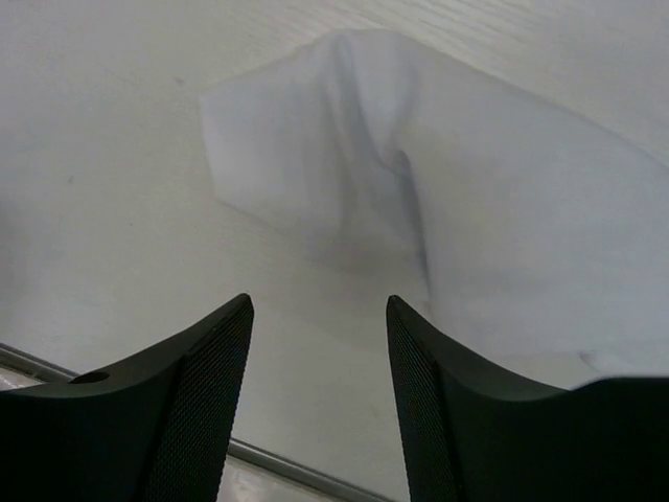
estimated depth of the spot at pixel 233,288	33.2cm
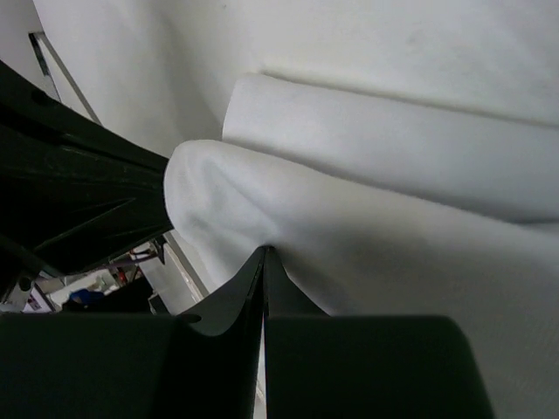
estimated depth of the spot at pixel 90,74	36.4cm
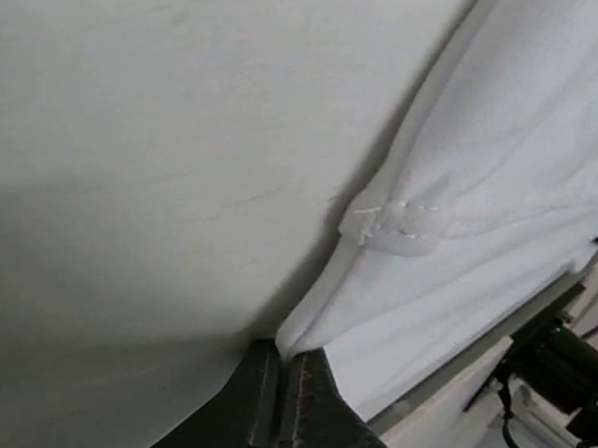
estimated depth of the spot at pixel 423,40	12.0cm
